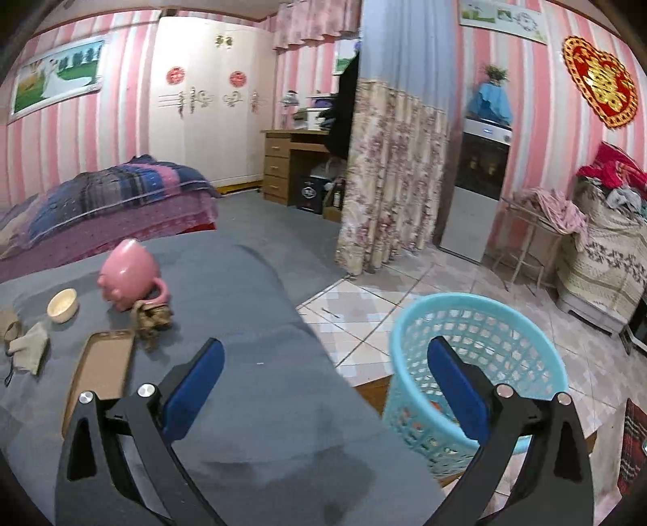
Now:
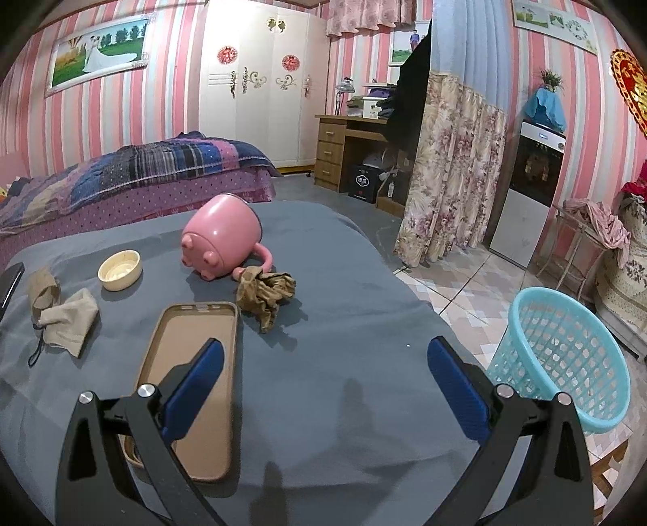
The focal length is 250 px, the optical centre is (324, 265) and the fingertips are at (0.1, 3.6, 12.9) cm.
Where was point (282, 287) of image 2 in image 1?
[160, 315]
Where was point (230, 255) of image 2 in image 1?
[131, 291]
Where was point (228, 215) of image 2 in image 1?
[128, 257]
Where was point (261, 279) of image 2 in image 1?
[143, 311]
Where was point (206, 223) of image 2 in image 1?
[112, 266]
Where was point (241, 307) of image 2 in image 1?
[135, 332]
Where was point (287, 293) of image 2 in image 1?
[163, 320]
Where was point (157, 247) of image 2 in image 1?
[90, 284]
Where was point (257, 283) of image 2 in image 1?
[138, 314]
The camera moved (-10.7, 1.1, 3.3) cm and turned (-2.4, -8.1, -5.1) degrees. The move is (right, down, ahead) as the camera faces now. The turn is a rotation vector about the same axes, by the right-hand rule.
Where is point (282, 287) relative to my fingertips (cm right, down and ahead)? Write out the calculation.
Match in image 1: (160, 315)
Lens distortion: too large to triangulate
Depth by eye ≈ 20.7 cm
Right of the camera = (x - centre x) × depth / focal length = (282 - 324) × 20.7 / 250 = -3.5 cm
Down from the camera = (y - centre y) × depth / focal length = (287 - 265) × 20.7 / 250 = 1.8 cm
From the fingertips = (right, down, depth) - fingertips = (-3.5, 1.8, 20.7) - (0.1, 3.6, 12.9) = (-3.6, -1.8, 7.8) cm
Between the fingers? no
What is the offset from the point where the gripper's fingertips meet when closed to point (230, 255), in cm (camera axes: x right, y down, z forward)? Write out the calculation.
Match in image 1: (131, 291)
Lens distortion: too large to triangulate
Depth by eye ≈ 23.5 cm
Right of the camera ≈ -9.3 cm
Down from the camera ≈ -1.0 cm
From the fingertips = (right, down, depth) - fingertips = (-9.3, -1.0, 23.5) - (0.1, 3.6, 12.9) = (-9.4, -4.6, 10.6) cm
Between the fingers? no
